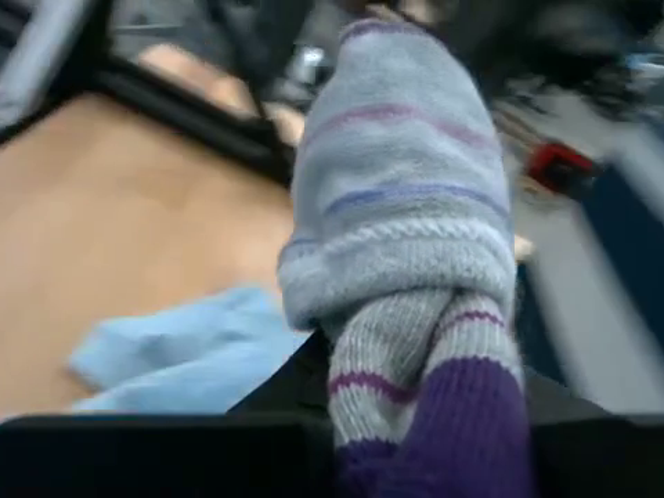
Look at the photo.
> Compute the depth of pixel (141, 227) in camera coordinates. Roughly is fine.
37 cm.
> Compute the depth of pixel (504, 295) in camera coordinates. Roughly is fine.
8 cm.
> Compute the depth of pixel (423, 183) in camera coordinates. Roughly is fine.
8 cm.
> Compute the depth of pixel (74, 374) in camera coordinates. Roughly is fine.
27 cm.
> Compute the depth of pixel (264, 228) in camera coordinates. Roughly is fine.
45 cm.
